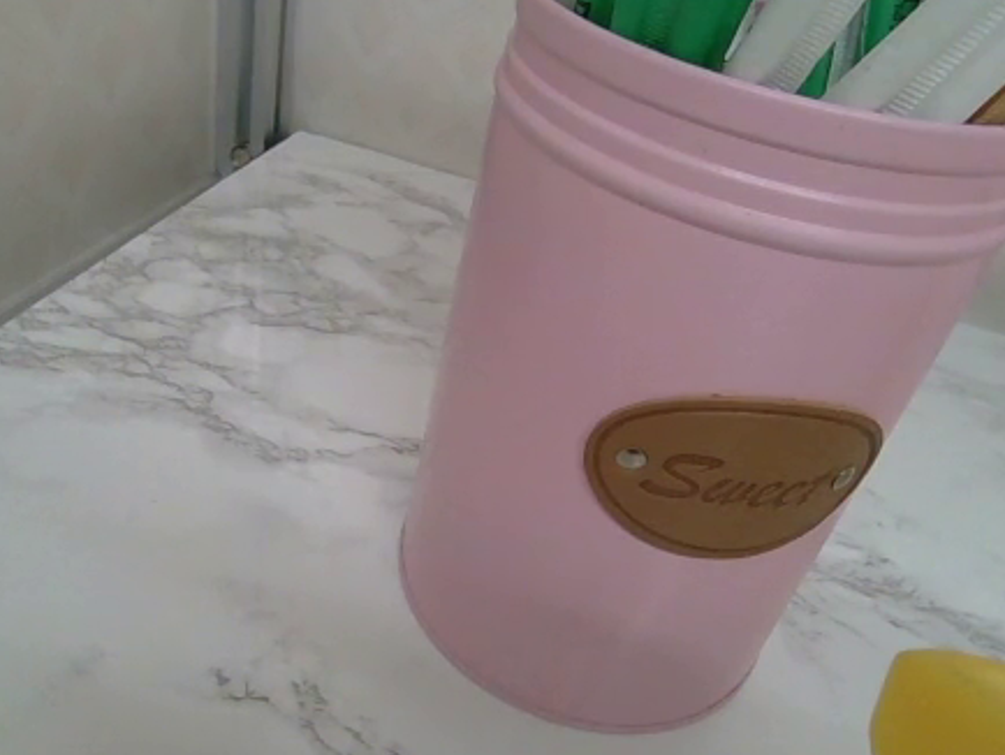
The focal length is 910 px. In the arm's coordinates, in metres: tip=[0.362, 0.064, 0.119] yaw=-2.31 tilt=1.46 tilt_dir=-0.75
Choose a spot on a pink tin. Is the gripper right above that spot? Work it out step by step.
Pink tin: at (693, 390)
Spot straight below the gripper: below the picture
Gap right in the picture ≈ 0.049 m
Gap up in the picture ≈ 0.074 m
Picture right, in the arm's axes = (cos(yaw), sin(yaw)) = (cos(-2.31), sin(-2.31)) = (-0.674, -0.739)
Picture up, in the arm's axes = (-sin(yaw), cos(yaw)) = (0.739, -0.674)
Move = gap right × picture right + gap up × picture up = 0.049 × (-0.674, -0.739) + 0.074 × (0.739, -0.674) = (0.022, -0.086) m
Target = tip + move = (0.362, 0.064) + (0.022, -0.086) = (0.384, -0.022) m
Length of the move = √(0.022² + (-0.086)²) = 0.089 m
Lined up (within 0.02 m)? 0.089 ≥ 0.02, so no
